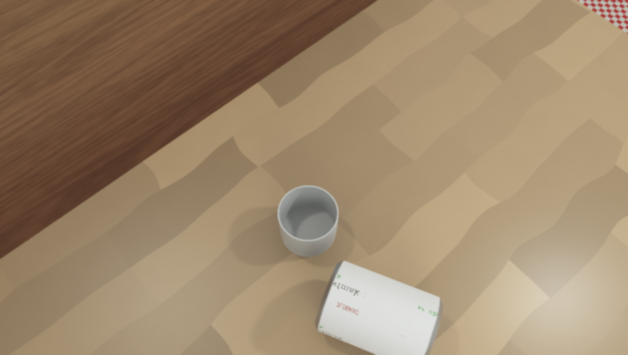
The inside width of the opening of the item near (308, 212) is 6 cm.
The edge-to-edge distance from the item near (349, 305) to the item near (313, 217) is 3 cm.
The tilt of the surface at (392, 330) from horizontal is 30°.
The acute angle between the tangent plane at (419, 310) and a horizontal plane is 13°.
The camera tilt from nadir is 28°.
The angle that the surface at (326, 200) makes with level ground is 90°.
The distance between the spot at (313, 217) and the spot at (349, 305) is 14 cm.
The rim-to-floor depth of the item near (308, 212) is 5 cm.
